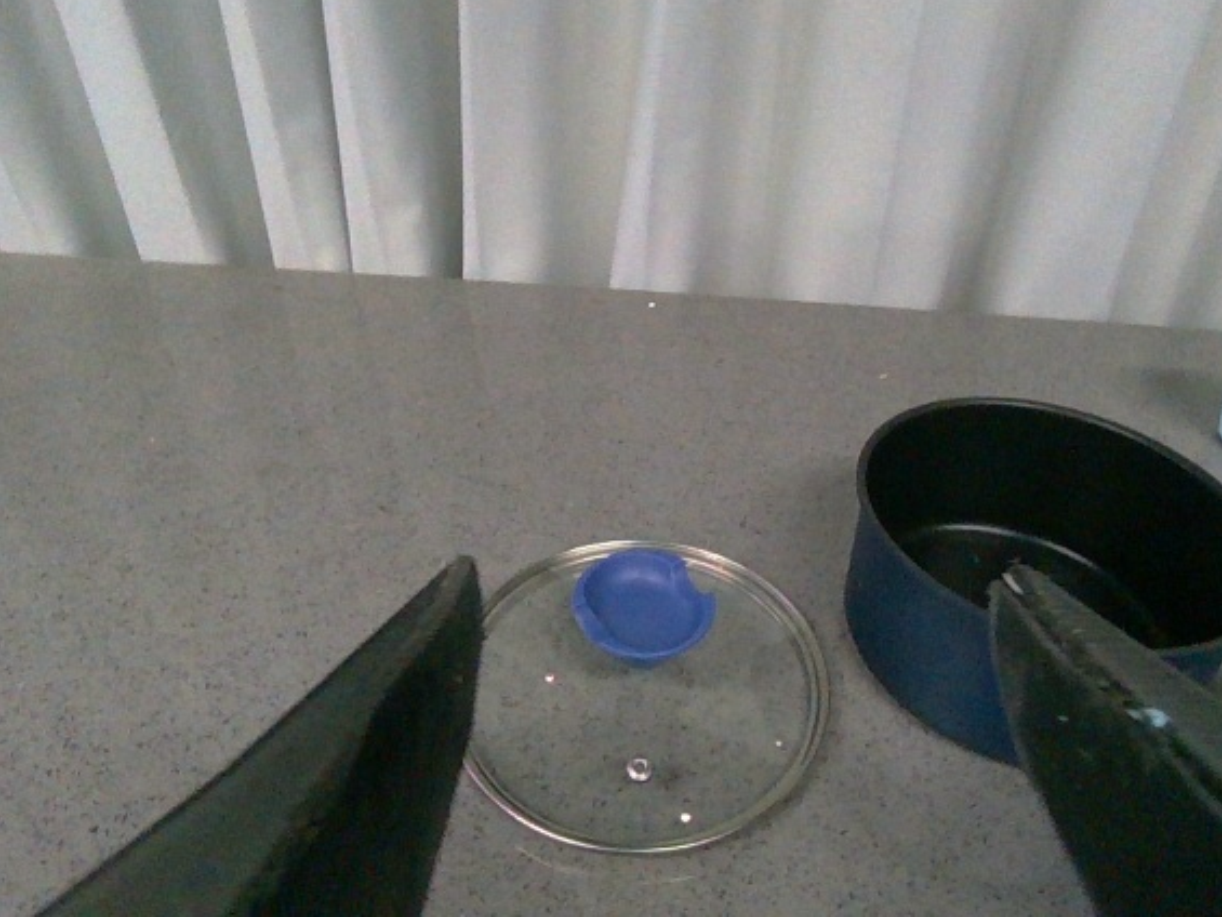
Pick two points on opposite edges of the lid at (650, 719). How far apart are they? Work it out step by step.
Actual size ~ 12.3 cm
Edge pixels: (633, 855), (672, 546)
Apparent size = sqrt((672 - 633)**2 + (855 - 546)**2) = 311 px
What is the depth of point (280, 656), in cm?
39.8
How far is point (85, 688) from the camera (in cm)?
37.9
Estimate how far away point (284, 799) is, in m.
0.064
